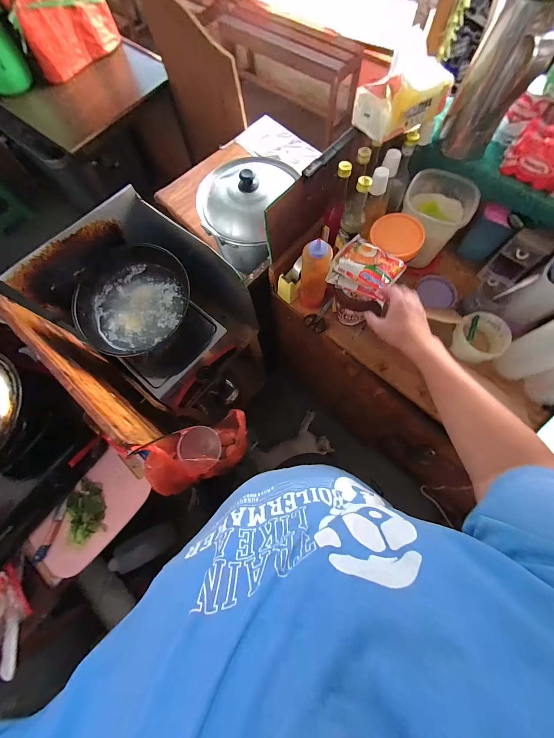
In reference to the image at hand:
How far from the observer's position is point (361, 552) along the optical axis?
9.07 inches

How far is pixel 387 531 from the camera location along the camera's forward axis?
251 mm

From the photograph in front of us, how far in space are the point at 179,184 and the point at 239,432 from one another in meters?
1.000

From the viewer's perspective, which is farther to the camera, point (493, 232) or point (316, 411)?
point (316, 411)

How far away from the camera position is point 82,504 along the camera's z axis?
0.737 m

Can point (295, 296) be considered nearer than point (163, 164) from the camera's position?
Yes

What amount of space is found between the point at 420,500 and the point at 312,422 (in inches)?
22.95

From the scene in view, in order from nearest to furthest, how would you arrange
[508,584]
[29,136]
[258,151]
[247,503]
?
1. [508,584]
2. [247,503]
3. [258,151]
4. [29,136]

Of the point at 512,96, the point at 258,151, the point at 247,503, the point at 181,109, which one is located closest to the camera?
the point at 247,503

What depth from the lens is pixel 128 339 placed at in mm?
749

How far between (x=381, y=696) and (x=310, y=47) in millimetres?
2929

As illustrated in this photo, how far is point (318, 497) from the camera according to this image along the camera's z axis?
356 millimetres

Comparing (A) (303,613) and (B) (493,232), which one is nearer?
(A) (303,613)

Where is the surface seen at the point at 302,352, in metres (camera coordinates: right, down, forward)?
(0.137, -0.090, 1.478)

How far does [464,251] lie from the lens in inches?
31.95

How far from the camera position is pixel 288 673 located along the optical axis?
0.162 m

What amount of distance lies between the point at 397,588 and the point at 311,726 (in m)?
0.092

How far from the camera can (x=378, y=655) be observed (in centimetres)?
15.9

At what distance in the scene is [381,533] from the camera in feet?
0.818

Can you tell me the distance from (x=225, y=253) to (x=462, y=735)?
0.972 metres

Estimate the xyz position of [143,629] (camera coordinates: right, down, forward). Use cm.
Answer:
(-12.2, 23.7, 25.0)

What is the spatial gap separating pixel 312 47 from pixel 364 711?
115.53 inches

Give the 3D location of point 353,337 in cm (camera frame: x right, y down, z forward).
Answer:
(21.2, -8.6, 76.0)
